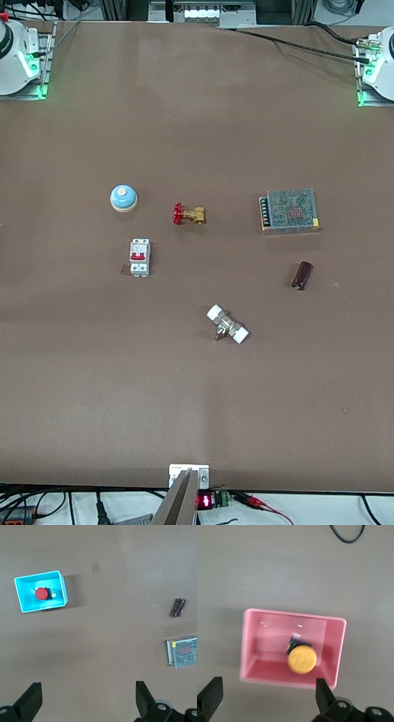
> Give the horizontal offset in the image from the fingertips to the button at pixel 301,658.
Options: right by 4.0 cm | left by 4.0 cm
right by 4.0 cm
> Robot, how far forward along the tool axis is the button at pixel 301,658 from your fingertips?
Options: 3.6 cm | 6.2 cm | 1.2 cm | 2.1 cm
6.2 cm
